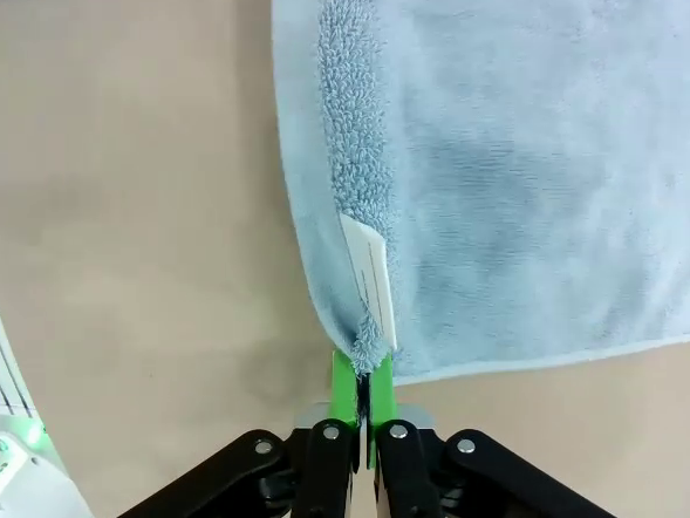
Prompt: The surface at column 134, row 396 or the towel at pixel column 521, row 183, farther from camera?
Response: The surface at column 134, row 396

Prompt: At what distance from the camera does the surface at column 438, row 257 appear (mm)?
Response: 153 mm

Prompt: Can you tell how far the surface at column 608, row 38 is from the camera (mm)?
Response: 134 mm

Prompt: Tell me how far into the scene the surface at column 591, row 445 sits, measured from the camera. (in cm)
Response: 21 cm

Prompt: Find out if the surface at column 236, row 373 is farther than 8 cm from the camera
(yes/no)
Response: Yes

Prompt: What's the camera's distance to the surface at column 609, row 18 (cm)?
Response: 13 cm

